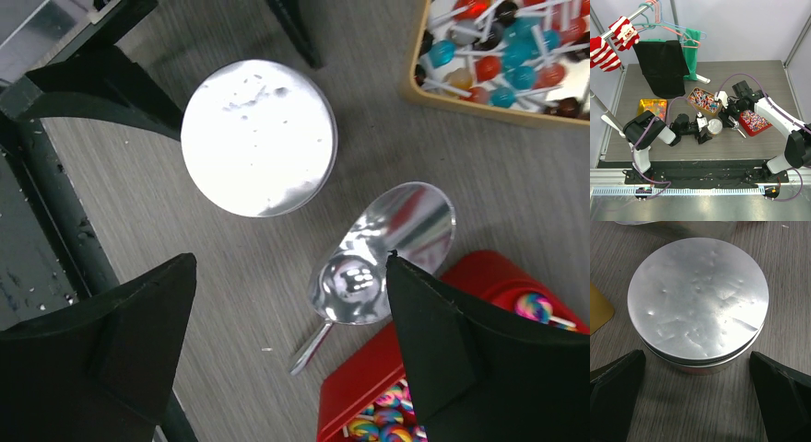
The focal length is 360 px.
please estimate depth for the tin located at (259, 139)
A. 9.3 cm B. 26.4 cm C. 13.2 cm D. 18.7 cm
D
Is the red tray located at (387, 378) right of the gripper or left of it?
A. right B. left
A
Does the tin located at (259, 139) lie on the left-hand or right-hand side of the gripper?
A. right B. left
B
